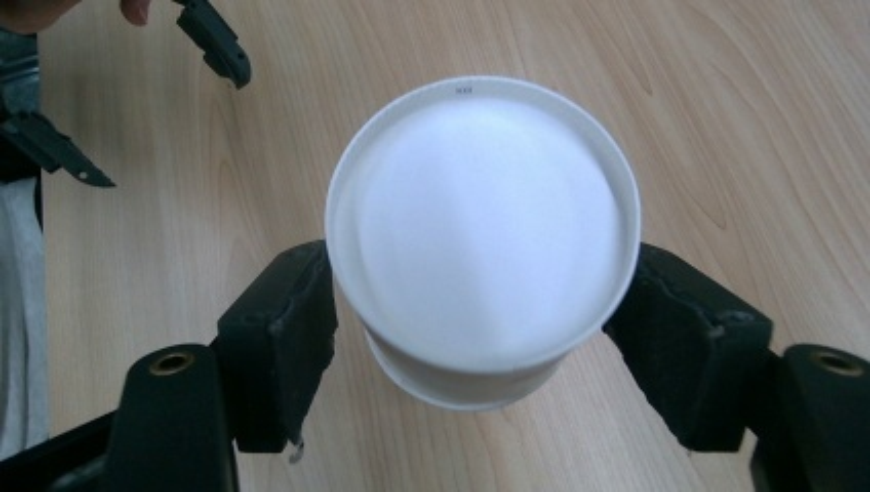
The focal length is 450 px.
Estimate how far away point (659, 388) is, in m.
0.078
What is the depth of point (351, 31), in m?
0.320
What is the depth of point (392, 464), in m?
0.237
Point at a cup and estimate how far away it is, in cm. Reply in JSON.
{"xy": [485, 199], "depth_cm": 8.1}
